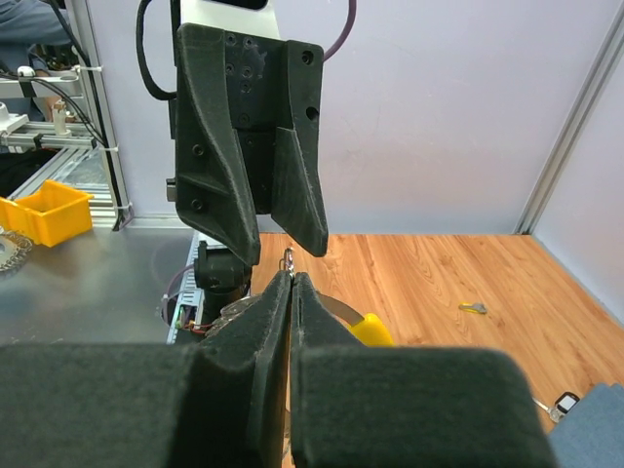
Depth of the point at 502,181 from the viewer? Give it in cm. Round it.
95 cm
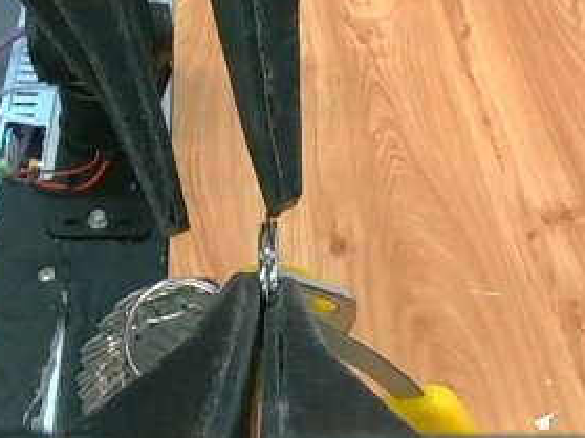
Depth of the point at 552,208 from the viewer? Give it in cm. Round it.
60 cm
